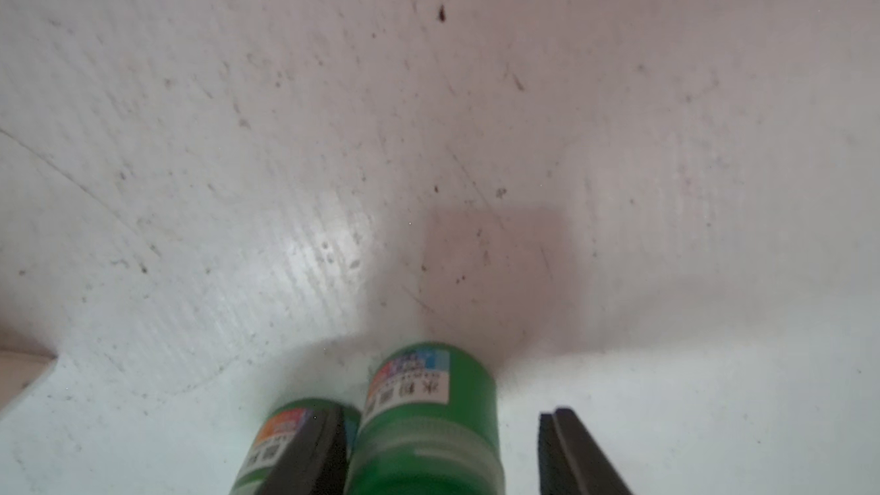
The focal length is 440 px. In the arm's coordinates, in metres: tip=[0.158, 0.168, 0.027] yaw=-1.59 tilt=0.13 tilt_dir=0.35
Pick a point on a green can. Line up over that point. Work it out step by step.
Green can: at (427, 472)
Going straight down, the gripper lands at: (453, 436)
Gap right in the picture ≈ -0.004 m
Gap up in the picture ≈ 0.005 m (as if seen from straight overhead; perspective puts the point's pixel below the landing spot)
Picture right, in the arm's axes = (cos(yaw), sin(yaw)) = (cos(-1.59), sin(-1.59)) = (-0.019, -1.000)
Picture up, in the arm's axes = (-sin(yaw), cos(yaw)) = (1.000, -0.019)
Move = gap right × picture right + gap up × picture up = -0.004 × (-0.019, -1.000) + 0.005 × (1.000, -0.019) = (0.005, 0.004) m
Goal = tip + move = (0.158, 0.168) + (0.005, 0.004) = (0.163, 0.172) m
Length of the move = √(0.005² + 0.004²) = 0.006 m
Lined up already (within 0.02 m)? 0.006 < 0.02, so yes
